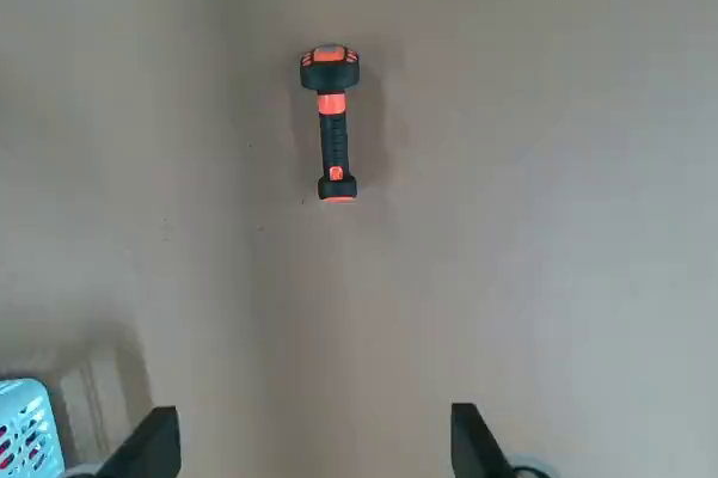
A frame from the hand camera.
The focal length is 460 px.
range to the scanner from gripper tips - 17.0 in.
